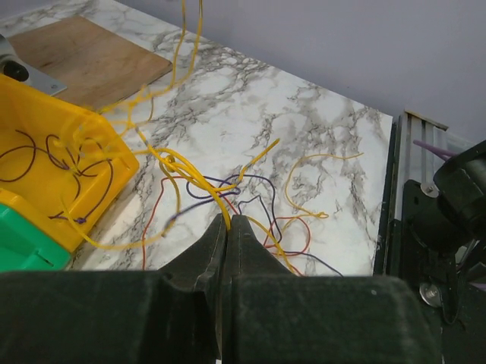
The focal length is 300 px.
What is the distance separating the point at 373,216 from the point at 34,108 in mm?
431

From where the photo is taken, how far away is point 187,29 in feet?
2.137

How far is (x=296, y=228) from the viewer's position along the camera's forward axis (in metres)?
0.373

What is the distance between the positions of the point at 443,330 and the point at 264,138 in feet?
1.093

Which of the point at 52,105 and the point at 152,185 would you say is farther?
the point at 152,185

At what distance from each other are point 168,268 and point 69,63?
50.8 cm

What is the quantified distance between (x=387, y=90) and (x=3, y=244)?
638 millimetres

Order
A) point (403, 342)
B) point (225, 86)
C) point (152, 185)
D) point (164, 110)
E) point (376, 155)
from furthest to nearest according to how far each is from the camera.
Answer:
point (225, 86), point (376, 155), point (164, 110), point (152, 185), point (403, 342)

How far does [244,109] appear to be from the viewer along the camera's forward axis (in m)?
0.504

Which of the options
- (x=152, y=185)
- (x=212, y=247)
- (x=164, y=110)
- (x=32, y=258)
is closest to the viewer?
(x=212, y=247)

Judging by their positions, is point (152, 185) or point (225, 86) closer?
point (152, 185)

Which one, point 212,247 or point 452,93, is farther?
point 452,93

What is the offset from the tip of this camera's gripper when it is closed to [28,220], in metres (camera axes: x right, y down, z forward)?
(-0.168, 0.009, 0.087)

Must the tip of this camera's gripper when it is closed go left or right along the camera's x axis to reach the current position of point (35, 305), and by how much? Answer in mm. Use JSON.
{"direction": "left", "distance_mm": 16}

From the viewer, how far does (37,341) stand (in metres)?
0.029

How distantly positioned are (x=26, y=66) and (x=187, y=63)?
9.90 inches

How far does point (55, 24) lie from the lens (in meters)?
0.522

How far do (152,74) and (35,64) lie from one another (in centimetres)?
17.0

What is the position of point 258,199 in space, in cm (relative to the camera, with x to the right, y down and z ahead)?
(1.8, 1.8, 39.0)

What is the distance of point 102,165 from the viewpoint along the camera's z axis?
31.8cm

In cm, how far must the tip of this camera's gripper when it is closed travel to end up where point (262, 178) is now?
26.8

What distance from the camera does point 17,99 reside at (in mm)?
308

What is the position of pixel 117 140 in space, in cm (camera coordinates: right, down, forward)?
(-13.6, -4.9, 31.4)

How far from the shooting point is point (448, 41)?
490 mm

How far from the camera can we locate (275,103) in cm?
53.3

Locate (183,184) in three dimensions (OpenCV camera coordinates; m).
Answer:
(-0.079, -0.001, 0.380)

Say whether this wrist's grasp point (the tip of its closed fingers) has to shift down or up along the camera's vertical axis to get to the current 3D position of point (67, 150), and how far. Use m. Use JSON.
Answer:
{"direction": "up", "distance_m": 0.058}
